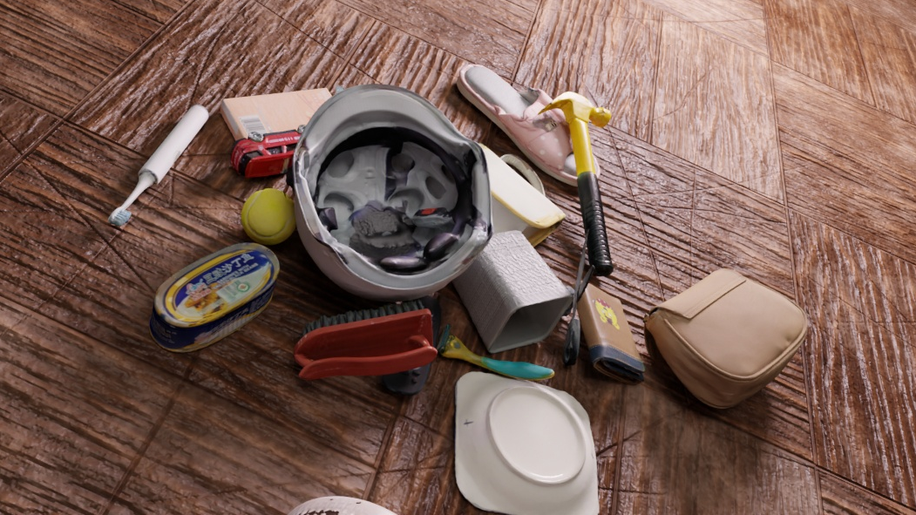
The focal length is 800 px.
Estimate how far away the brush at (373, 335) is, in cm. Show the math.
Opposite edges: (294, 357), (434, 331)
Real span parallel to the image plane ≈ 14.7 cm
Span in pixels = √((434 − 294)² + (357 − 331)²) = 142 px
Distance = focal length × real span ÷ span in pixels = 800 × 14.7 ÷ 142 = 82.8 cm
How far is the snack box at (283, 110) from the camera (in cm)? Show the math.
Opposite edges: (220, 108), (331, 96)
Real span parallel to the image plane ≈ 15.0 cm
Span in pixels = √((331 − 220)² + (108 − 96)²) = 112 px
Distance = focal length × real span ÷ span in pixels = 800 × 15.0 ÷ 112 = 107.1 cm
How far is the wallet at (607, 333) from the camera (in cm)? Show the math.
Opposite edges: (590, 284), (626, 382)
Real span parallel to the image plane ≈ 12.7 cm
Span in pixels = √((626 − 590)² + (382 − 284)²) = 104 px
Distance = focal length × real span ÷ span in pixels = 800 × 12.7 ÷ 104 = 97.7 cm
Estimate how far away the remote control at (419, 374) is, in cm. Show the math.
Opposite edges: (436, 298), (397, 394)
Real span parallel to the image plane ≈ 11.5 cm
Span in pixels = √((436 − 397)² + (394 − 298)²) = 104 px
Distance = focal length × real span ÷ span in pixels = 800 × 11.5 ÷ 104 = 88.5 cm
